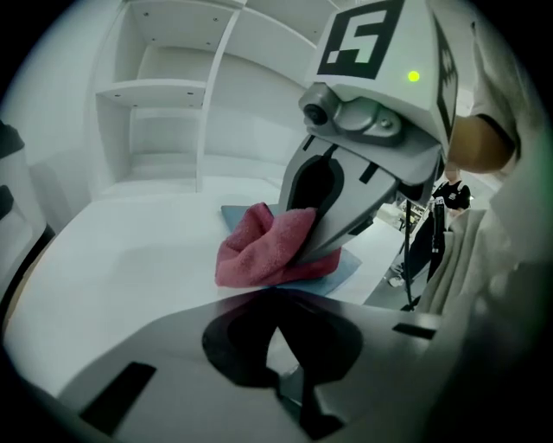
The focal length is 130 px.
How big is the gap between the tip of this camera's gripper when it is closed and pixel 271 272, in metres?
0.02

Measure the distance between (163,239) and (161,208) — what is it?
9.9cm

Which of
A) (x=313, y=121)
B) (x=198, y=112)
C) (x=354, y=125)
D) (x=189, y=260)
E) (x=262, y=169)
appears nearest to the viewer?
(x=354, y=125)

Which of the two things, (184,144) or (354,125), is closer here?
(354,125)

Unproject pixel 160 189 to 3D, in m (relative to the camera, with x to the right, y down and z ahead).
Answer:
(-0.280, -0.081, 0.253)

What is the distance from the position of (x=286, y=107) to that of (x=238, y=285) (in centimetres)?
73.8

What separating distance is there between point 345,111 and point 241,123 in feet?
1.82

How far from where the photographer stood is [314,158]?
0.376ft

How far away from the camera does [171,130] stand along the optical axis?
342 mm

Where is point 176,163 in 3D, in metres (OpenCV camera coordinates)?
(-0.371, -0.223, 0.400)

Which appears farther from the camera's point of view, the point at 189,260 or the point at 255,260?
the point at 189,260

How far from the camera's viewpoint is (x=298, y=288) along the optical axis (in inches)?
4.74

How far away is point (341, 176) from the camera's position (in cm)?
9.7

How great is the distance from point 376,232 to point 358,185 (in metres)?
0.36

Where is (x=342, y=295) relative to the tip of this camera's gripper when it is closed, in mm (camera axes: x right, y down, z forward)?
(71, 31, 20)

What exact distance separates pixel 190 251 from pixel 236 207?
0.417 feet

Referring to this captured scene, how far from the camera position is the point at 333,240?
101mm

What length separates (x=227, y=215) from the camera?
21.5cm

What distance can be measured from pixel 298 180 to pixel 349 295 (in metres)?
0.14

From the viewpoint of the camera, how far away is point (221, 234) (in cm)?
18.1

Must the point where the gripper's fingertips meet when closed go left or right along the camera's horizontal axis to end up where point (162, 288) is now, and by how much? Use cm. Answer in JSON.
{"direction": "left", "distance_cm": 11.2}

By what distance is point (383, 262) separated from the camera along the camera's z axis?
0.21 m

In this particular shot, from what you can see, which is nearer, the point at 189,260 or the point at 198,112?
the point at 189,260

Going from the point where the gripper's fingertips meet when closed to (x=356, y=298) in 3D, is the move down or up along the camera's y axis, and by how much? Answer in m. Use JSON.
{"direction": "down", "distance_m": 0.037}

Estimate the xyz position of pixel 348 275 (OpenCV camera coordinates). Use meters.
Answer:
(0.099, 0.071, 0.155)

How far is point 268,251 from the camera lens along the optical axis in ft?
0.33

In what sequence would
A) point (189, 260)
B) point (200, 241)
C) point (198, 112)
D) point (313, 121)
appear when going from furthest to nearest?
point (198, 112)
point (200, 241)
point (189, 260)
point (313, 121)
